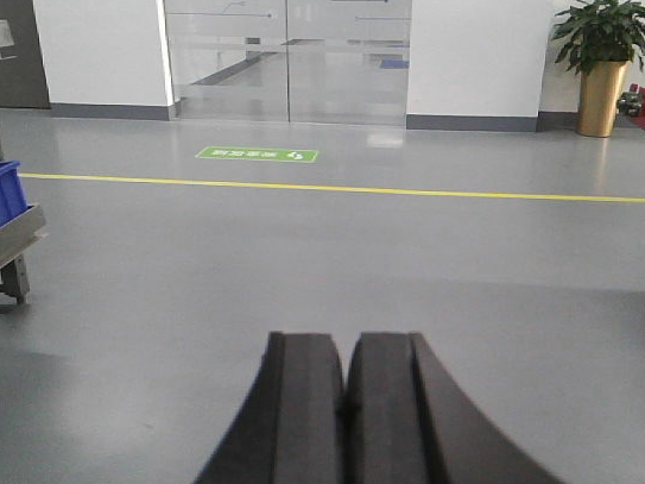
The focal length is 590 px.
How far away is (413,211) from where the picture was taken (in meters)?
2.728

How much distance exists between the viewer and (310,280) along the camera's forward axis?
2123mm

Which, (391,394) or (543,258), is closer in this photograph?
(391,394)

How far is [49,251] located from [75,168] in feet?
3.879

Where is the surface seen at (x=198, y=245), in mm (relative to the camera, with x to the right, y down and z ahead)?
(-504, 14, 2416)

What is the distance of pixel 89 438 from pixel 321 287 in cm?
89.6

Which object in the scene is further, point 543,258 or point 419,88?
point 419,88

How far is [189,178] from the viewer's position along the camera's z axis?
322.3 cm

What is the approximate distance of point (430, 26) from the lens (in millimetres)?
4016

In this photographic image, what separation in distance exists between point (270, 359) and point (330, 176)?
313.7 cm

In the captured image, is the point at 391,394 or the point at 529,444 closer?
the point at 391,394

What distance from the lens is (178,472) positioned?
4.357ft

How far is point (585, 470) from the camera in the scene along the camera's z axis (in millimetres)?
1299

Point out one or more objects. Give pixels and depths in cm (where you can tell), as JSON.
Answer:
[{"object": "glass door", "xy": [285, 33]}, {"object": "potted plant", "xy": [605, 41], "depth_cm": 370.9}]

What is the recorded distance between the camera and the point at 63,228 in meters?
2.619

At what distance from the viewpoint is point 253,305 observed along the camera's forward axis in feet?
6.488

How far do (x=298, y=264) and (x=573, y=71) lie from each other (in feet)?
9.549

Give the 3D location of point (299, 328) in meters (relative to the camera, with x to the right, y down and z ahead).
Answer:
(-0.068, 0.268, 1.817)
